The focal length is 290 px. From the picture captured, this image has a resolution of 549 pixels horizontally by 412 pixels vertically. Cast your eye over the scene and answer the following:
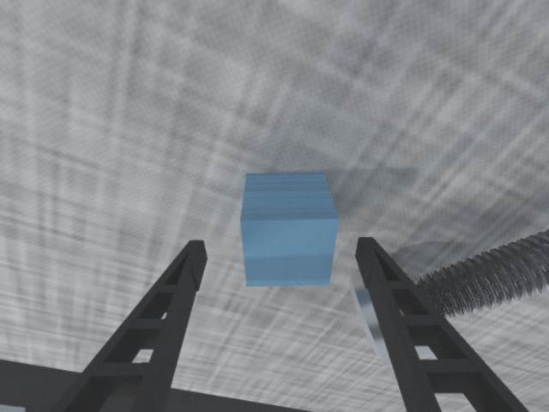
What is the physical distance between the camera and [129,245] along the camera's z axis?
121 millimetres

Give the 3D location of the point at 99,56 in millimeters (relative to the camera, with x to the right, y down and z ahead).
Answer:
(-49, -42, 81)

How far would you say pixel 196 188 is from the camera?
0.347 ft

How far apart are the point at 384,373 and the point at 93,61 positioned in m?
0.222

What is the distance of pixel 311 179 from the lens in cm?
9.8

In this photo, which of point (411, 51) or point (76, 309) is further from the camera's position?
point (76, 309)

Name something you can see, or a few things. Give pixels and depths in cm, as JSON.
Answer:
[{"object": "bolt", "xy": [468, 285], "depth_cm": 10.4}, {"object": "cube", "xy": [287, 229], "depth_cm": 8.2}]

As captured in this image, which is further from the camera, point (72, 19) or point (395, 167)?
point (395, 167)

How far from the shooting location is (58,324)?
0.497 ft

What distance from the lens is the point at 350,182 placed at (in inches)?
4.16

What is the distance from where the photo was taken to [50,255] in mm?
124

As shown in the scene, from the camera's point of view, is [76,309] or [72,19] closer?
[72,19]

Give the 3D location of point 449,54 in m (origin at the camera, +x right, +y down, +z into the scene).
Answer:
(0.050, -0.043, 0.082)

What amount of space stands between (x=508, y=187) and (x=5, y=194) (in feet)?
0.611

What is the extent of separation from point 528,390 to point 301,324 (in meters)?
0.189

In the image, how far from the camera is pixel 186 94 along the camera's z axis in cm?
8.7

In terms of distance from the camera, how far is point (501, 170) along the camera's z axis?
0.341 feet

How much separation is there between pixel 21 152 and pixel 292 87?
93mm
